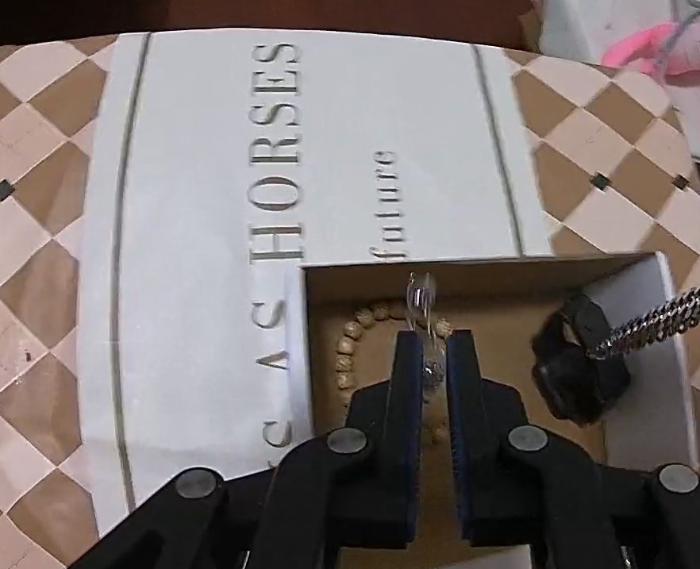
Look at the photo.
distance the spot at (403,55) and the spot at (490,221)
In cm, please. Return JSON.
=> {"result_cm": 12.5}
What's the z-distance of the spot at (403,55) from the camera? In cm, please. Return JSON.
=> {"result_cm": 29.3}
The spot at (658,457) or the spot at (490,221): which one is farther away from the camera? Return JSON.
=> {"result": "spot at (490,221)"}
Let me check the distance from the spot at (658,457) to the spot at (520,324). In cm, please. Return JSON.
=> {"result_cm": 10.9}
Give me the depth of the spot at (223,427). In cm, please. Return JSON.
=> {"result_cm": 22.7}
